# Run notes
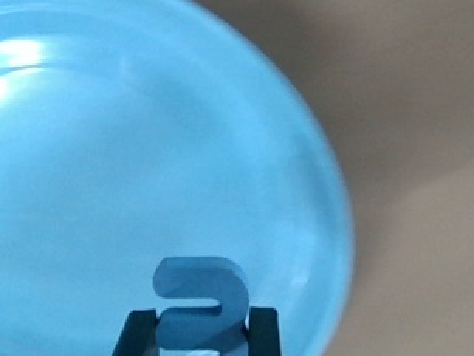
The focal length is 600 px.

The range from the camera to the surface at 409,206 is 21.5 centimetres.
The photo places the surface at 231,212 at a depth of 21.3 centimetres.
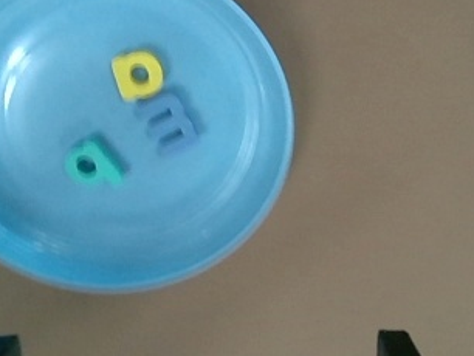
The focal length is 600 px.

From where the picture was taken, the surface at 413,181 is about 38.5 centimetres away.
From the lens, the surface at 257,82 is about 32.8 centimetres away.
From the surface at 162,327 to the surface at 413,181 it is 19.4 centimetres.
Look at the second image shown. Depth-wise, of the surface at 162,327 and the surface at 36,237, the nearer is the surface at 36,237.
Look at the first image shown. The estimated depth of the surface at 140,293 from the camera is 23.3 centimetres.
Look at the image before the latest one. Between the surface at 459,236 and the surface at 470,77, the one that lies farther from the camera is the surface at 459,236.
